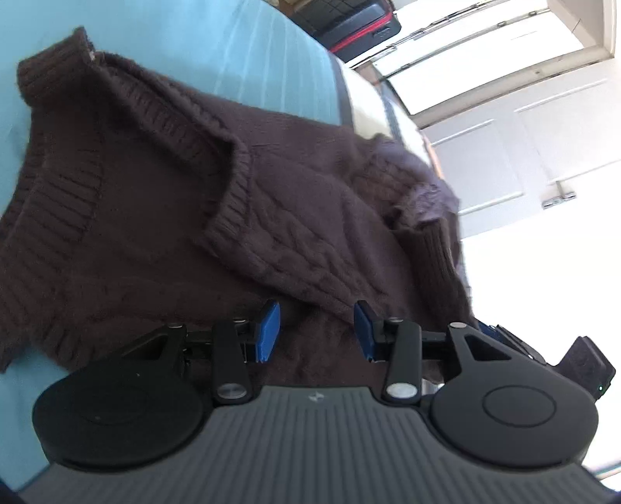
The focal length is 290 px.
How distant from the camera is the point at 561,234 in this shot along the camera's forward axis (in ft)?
4.159

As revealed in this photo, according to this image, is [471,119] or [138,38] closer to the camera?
[138,38]

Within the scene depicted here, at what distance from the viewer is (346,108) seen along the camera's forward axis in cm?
33.1

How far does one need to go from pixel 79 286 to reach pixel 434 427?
0.445 ft

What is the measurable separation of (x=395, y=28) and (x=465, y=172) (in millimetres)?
1091

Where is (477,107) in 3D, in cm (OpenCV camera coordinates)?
(113.7, -97.9, 161.5)

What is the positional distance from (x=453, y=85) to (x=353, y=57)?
5.872ft

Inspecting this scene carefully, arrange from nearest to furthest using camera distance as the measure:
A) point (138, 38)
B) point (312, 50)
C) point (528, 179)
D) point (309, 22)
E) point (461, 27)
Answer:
point (138, 38) → point (312, 50) → point (309, 22) → point (528, 179) → point (461, 27)

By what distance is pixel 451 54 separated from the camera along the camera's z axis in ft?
7.062

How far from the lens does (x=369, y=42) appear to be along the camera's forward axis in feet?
3.056

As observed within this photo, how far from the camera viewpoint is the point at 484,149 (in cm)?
156.4

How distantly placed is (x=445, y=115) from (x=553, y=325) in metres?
1.610

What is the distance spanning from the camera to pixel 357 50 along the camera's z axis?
3.198 ft

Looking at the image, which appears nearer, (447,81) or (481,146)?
(481,146)

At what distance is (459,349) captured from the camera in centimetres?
7.5

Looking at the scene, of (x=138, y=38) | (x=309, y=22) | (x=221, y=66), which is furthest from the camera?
(x=309, y=22)

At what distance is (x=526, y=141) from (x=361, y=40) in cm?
125.4

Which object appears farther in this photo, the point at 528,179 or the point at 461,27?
the point at 461,27

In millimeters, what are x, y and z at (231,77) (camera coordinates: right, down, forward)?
(-67, -138, 199)

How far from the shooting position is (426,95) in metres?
2.372

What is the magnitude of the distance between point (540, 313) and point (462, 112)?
1448 mm

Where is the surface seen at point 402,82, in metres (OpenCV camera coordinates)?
(0.903, -1.690, 2.516)

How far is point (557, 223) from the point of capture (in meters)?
1.285
